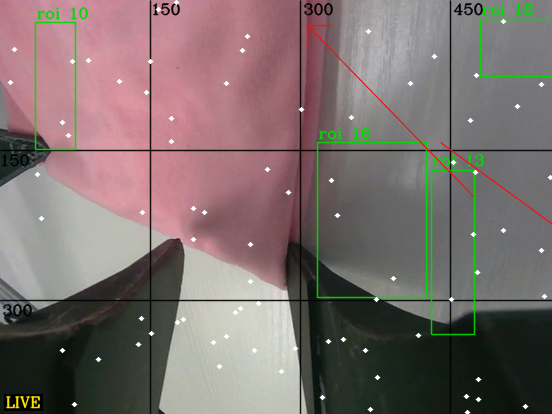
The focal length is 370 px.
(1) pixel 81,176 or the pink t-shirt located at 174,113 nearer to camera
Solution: the pink t-shirt located at 174,113
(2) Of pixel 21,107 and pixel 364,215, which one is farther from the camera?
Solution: pixel 21,107
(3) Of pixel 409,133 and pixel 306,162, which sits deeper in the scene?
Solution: pixel 306,162
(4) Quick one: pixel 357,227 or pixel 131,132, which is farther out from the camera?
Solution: pixel 131,132
